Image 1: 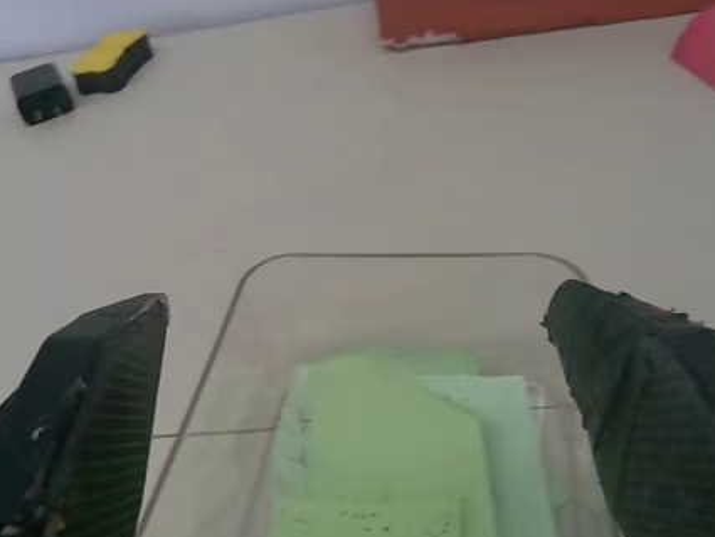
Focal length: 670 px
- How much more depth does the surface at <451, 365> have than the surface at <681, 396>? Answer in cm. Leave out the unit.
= 16.2
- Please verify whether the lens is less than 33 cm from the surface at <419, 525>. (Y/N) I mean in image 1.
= Y
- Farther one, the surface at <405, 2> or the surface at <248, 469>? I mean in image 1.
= surface at <405, 2>
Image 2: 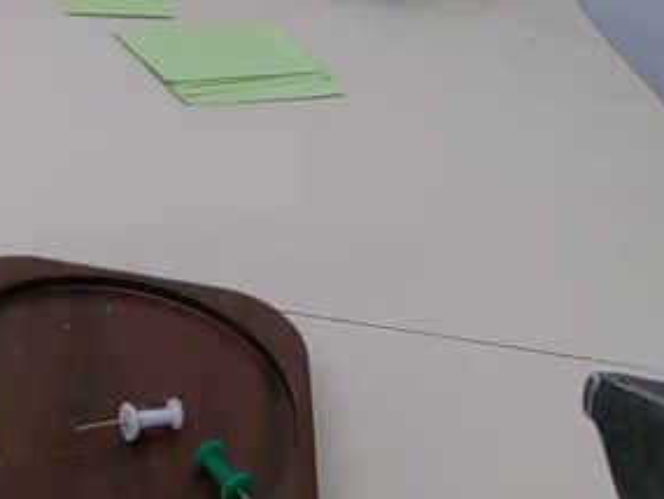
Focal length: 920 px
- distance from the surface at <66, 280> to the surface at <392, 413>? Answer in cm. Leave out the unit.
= 9.0
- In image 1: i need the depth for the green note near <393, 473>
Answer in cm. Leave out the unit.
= 19.9
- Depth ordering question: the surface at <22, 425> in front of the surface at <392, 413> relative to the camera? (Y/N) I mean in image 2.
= Y
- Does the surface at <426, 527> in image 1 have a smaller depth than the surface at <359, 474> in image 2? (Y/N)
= Y
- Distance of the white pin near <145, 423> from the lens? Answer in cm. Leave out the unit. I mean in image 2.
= 19.2
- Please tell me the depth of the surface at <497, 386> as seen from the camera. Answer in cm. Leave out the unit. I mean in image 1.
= 21.9
